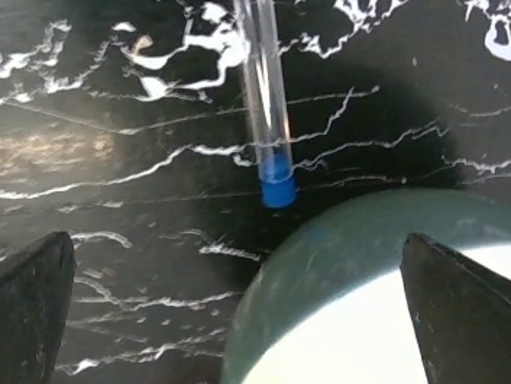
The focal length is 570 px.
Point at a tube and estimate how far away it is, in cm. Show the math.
Position in the image: (254, 2)
Edge pixels: (245, 95), (284, 90)
Span in pixels = √((284 - 245)² + (95 - 90)²) = 39 px
Actual span ≈ 1.4 cm
Distance = focal length × actual span / span in pixels = 570 × 1.4 / 39 = 20.5 cm
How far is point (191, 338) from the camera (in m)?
0.274
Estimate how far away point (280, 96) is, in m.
0.212
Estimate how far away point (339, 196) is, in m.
0.243
